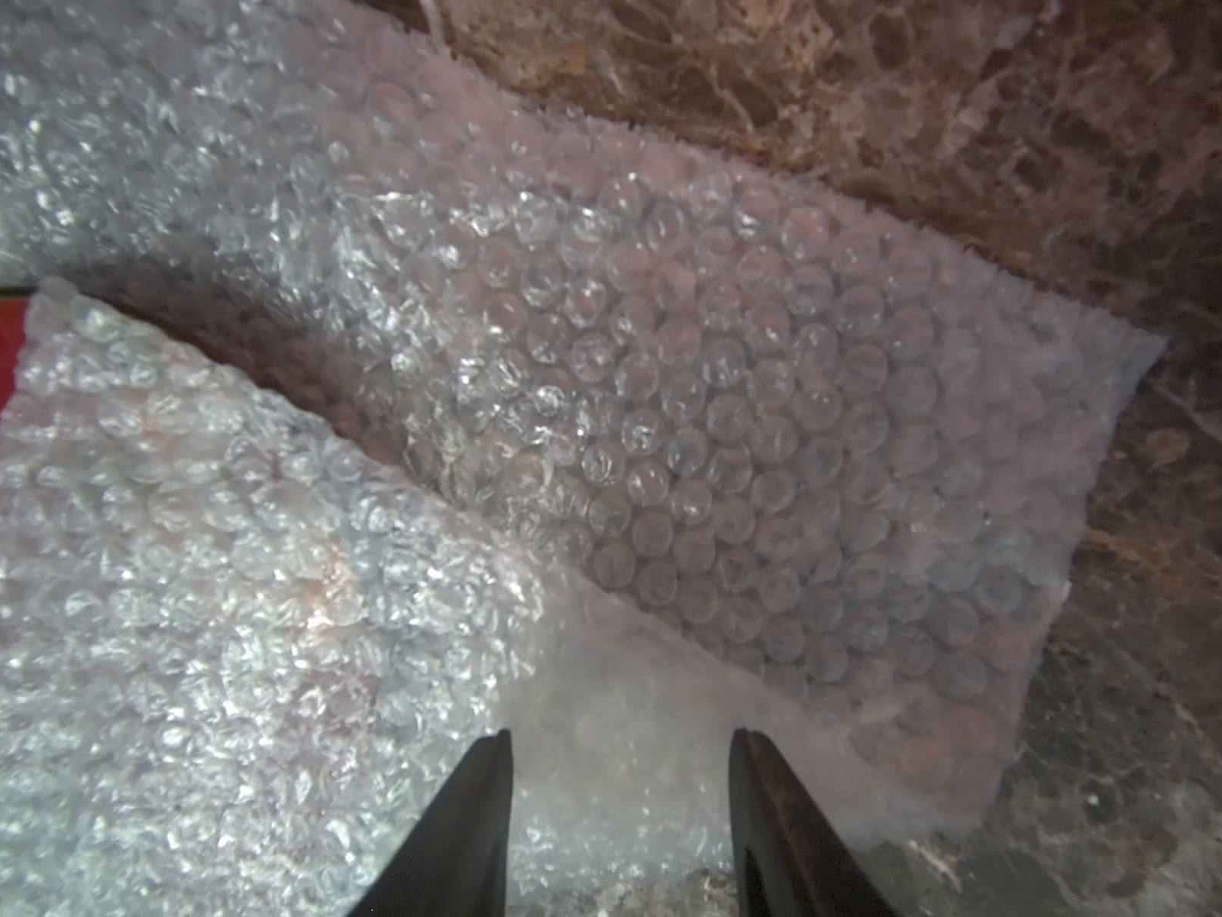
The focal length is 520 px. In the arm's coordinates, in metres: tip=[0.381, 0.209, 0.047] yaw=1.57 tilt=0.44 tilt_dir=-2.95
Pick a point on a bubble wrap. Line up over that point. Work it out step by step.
Bubble wrap: at (754, 406)
Spot straight below the gripper: (626, 689)
Gap right in the picture ≈ 0.029 m
Gap up in the picture ≈ 0.064 m
Picture right, in the arm's axes = (cos(yaw), sin(yaw)) = (cos(1.57), sin(1.57)) = (0.001, 1.000)
Picture up, in the arm's axes = (-sin(yaw), cos(yaw)) = (-1.000, 0.001)
Move = gap right · picture right + gap up · picture up = 0.029 · (0.001, 1.000) + 0.064 · (-1.000, 0.001) = (-0.064, 0.029) m
Target = tip + move = (0.381, 0.209) + (-0.064, 0.029) = (0.317, 0.238) m
Distance to move = √((-0.064)² + 0.029²) = 0.070 m
Lined up before the move (within 0.02 m)? 0.070 ≥ 0.02, so no
